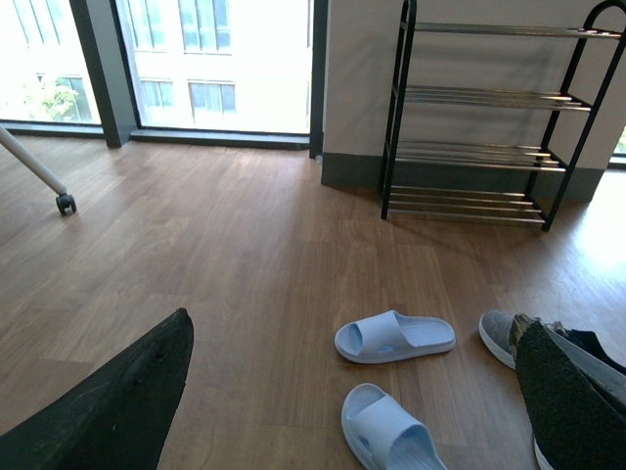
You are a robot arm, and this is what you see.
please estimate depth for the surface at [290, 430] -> The surface at [290, 430] sits about 23.9 inches away.
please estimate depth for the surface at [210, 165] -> The surface at [210, 165] sits about 60.1 inches away.
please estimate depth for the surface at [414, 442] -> The surface at [414, 442] sits about 21.2 inches away.
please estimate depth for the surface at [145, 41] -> The surface at [145, 41] sits about 64.6 inches away.
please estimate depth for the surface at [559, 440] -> The surface at [559, 440] sits about 3.1 inches away.
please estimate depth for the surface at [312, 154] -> The surface at [312, 154] sits about 63.3 inches away.
